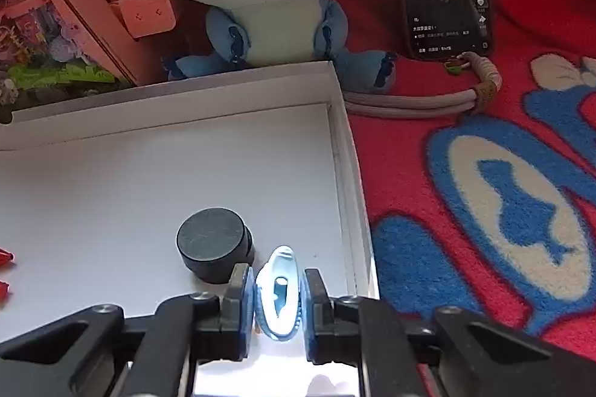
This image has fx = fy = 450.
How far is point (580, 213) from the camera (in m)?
0.199
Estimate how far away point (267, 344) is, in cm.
18.4
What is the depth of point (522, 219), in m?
0.206
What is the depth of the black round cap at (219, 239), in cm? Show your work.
True size ≈ 3.3 cm
Endpoints: (186, 265), (243, 222)
Size in the image = √((243 - 186)² + (265 - 222)²) = 71 px
Depth = focal length × true size / size in the image = 450 × 3.3 / 71 = 20.9 cm
